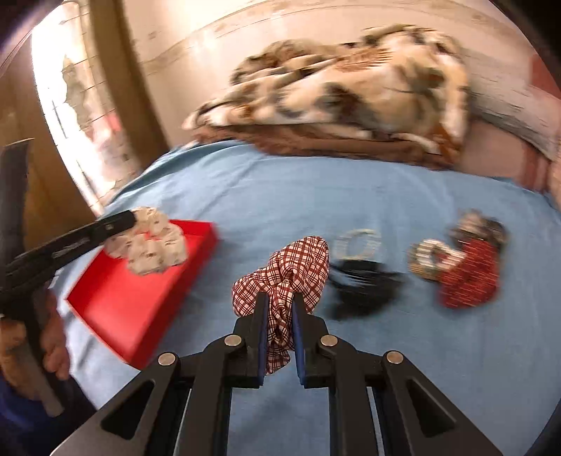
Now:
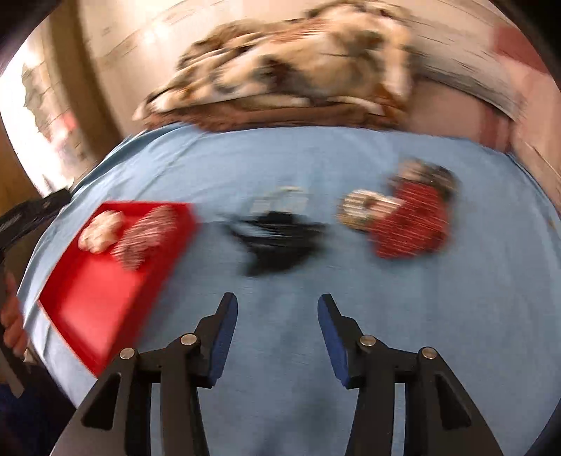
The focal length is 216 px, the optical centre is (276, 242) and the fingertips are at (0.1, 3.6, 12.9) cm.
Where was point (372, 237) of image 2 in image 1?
[439, 288]
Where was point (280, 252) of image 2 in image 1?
[363, 298]
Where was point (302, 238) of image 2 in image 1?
[384, 286]
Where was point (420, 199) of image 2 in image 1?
[480, 254]
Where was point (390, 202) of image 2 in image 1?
[454, 254]
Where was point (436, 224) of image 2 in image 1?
[490, 279]
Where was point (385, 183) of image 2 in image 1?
[447, 232]
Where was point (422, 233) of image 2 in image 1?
[480, 287]
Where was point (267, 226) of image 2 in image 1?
[352, 273]
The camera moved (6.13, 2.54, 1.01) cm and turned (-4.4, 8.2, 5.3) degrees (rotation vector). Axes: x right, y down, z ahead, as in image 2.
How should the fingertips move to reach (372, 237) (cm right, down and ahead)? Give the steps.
Match in image 1: (439, 288)
Lens distortion: too large to triangulate
Depth ~ 20.2 cm
Right of the camera ~ 9.6 cm
Down from the camera ~ -0.5 cm
From the fingertips = (right, down, depth) - fingertips = (9.6, -0.5, 20.2) - (0.1, 3.6, 12.9) = (9.5, -4.1, 7.3) cm
Between the fingers? no
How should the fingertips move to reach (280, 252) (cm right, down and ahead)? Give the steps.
Match in image 1: (363, 298)
Lens distortion: too large to triangulate
Depth ~ 21.4 cm
Right of the camera = (x - centre x) * depth / focal length = (280 - 276) * 21.4 / 216 = 0.4 cm
Down from the camera = (y - centre y) * depth / focal length = (252 - 242) * 21.4 / 216 = 1.0 cm
From the fingertips = (right, down, depth) - fingertips = (0.4, 1.0, 21.4) - (0.1, 3.6, 12.9) = (0.3, -2.6, 8.5) cm
Between the fingers? no
